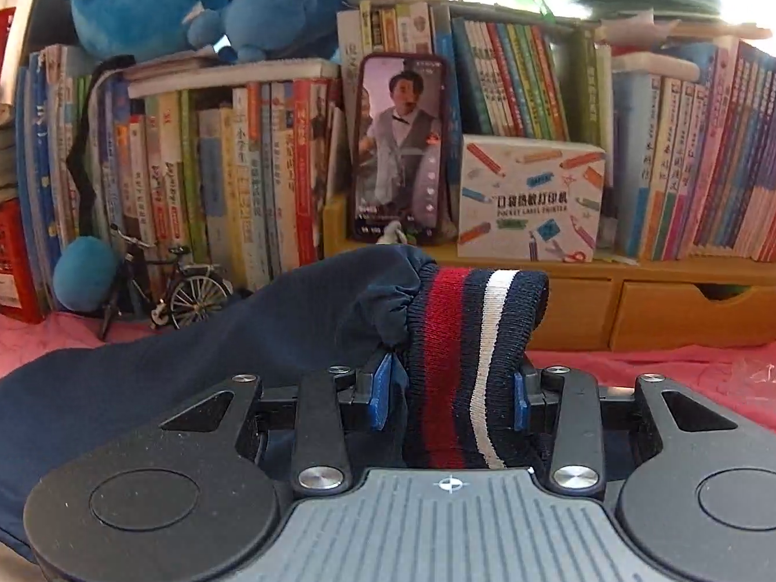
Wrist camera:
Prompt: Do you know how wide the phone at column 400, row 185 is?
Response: The phone at column 400, row 185 measures 7.3 centimetres across.

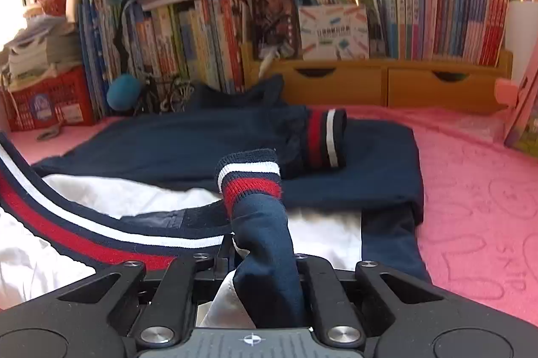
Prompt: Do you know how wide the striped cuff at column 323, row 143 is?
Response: The striped cuff at column 323, row 143 measures 4.2 centimetres across.

